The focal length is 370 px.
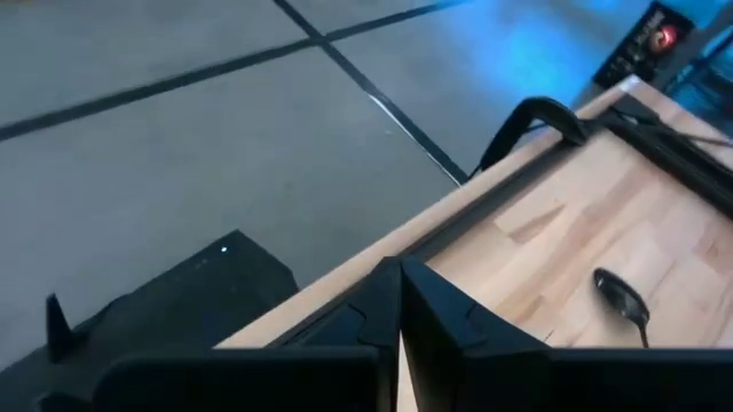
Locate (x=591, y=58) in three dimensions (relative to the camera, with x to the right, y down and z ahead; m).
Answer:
(1.447, -0.980, 2.388)

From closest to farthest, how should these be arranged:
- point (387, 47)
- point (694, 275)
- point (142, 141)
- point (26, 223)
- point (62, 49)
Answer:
point (694, 275), point (26, 223), point (142, 141), point (62, 49), point (387, 47)

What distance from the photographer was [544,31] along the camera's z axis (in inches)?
98.41

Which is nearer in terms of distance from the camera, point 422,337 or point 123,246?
point 422,337

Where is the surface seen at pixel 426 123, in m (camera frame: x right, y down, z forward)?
(0.274, -0.411, 1.765)

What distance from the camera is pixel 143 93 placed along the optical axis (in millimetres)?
1561

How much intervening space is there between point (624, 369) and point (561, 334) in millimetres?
370

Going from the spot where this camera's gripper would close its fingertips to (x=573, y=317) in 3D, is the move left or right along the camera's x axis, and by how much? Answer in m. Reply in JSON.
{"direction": "right", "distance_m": 0.192}

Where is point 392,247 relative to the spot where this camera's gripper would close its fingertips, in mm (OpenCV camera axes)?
(12, 17, 245)

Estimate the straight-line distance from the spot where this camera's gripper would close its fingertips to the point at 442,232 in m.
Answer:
0.269

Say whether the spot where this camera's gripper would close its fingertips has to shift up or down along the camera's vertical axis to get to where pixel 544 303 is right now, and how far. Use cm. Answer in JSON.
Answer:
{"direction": "down", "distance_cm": 7.5}

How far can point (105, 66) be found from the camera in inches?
63.40

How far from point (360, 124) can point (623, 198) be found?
132.2 cm

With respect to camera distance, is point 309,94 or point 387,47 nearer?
point 309,94

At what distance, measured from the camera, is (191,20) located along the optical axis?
189.3cm

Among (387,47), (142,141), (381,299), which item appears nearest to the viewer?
(381,299)

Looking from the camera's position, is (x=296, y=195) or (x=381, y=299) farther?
(x=296, y=195)

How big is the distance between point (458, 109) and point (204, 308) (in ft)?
5.235

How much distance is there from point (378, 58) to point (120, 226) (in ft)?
4.763

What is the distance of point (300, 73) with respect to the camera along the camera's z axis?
1809 mm

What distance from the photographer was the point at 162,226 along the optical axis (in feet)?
4.087

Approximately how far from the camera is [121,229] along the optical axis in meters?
1.214

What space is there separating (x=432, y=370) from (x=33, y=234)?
5.004ft

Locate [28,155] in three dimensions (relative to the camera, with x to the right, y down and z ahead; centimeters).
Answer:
(-121.6, -19.4, 131.0)

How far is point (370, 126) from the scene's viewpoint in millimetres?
1690

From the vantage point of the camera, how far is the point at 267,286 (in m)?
0.662

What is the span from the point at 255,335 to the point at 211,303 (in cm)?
38.1
